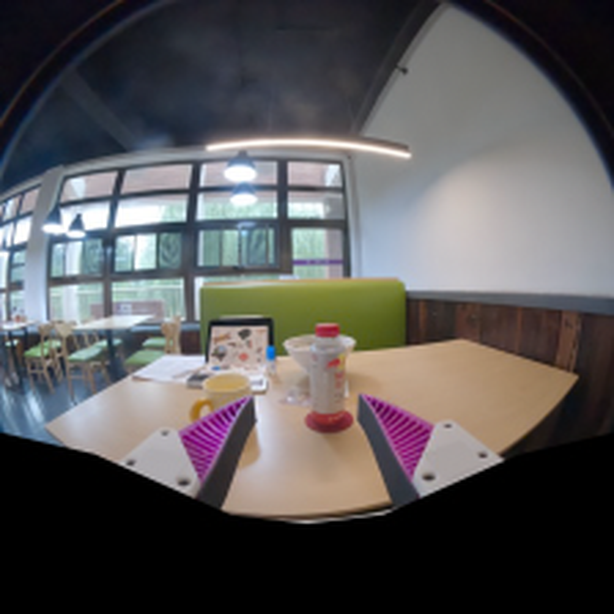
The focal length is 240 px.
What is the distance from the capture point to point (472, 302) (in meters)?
0.88

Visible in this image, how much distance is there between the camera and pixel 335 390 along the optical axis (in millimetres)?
376

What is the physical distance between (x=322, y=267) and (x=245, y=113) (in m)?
2.45

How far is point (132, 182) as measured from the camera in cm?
243.4

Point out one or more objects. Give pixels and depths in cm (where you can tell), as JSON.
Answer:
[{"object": "long ceiling light", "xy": [308, 143], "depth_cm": 110.0}, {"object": "table", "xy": [467, 385], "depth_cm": 47.6}, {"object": "windows", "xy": [193, 242]}]

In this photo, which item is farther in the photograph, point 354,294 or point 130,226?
point 130,226

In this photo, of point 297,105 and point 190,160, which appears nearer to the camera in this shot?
point 297,105

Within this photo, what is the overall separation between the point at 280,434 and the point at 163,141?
12.556 ft

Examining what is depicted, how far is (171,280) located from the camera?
111.45 inches

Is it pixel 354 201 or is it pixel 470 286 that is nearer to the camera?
pixel 470 286

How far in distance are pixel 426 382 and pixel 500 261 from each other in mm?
869

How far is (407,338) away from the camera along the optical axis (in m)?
1.51

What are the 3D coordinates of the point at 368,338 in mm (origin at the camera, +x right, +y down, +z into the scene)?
(379, 207, 1470)

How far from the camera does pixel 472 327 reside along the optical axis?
0.88m

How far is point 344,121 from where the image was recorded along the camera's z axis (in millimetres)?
2462

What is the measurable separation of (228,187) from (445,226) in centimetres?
282.5

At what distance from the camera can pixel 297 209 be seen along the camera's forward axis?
10.576ft

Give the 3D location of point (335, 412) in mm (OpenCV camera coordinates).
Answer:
(47, 184, 382)
